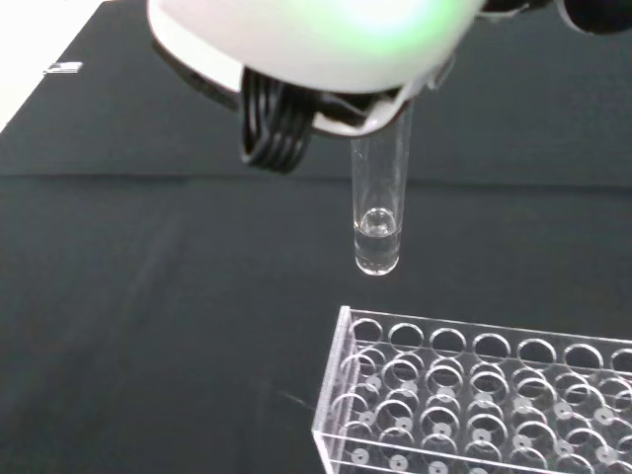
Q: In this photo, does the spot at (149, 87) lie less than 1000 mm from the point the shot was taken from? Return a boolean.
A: True
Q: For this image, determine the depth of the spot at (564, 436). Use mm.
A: 369 mm, roughly.
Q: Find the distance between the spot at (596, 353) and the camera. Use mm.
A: About 398 mm from the camera.
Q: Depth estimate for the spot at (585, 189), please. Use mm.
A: 499 mm, roughly.
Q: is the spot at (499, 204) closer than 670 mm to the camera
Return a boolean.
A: True
